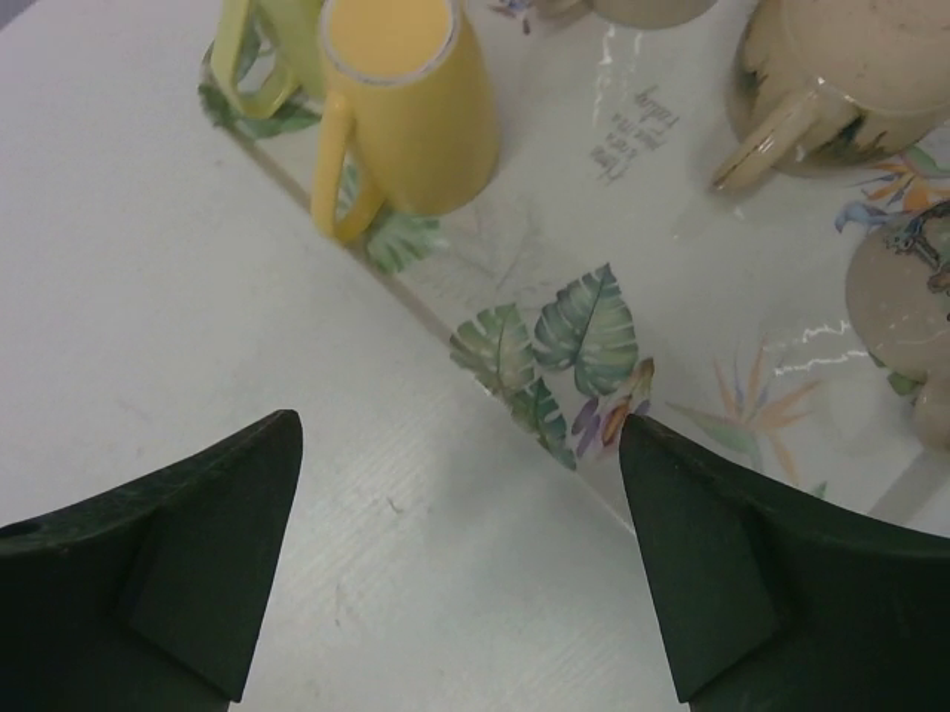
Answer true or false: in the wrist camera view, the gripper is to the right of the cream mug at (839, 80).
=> false
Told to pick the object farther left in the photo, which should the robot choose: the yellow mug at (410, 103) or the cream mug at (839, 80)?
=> the yellow mug
